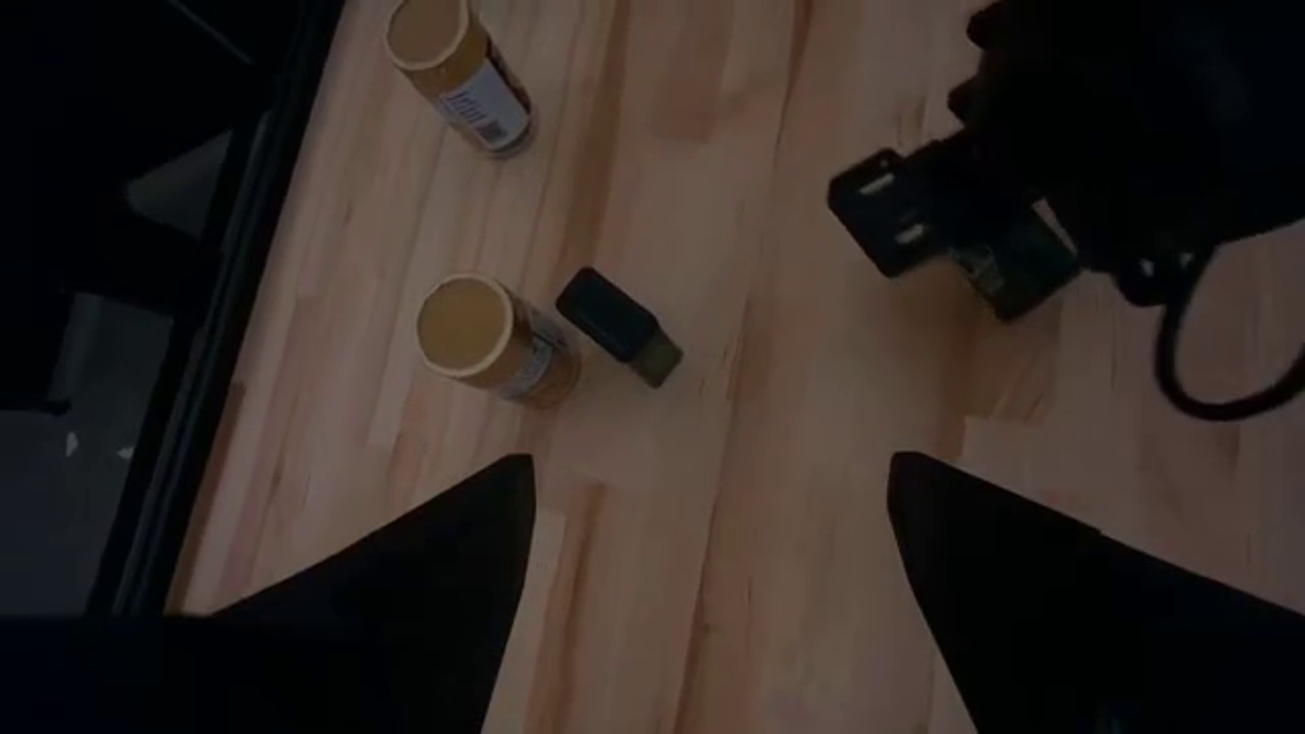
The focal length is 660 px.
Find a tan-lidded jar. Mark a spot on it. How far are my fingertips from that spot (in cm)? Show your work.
Where the fingertips would meet: pixel (718, 488), depth ≈ 11.0 cm
Tan-lidded jar: pixel (496, 345), depth ≈ 34.5 cm
Ahead = object depth - fingertip depth = 34.5 - 11.0 = 23.5 cm
Right of the fingertips ≈ -9.4 cm
Down from the fingertips ≈ -3.3 cm
Total distance = √(ahead² + right² + down²) = √(23.5² + (-9.4)² + (-3.3)²) = 25.5 cm
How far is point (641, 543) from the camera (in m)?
0.419
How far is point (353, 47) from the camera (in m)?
0.552
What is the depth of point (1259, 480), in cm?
35.3
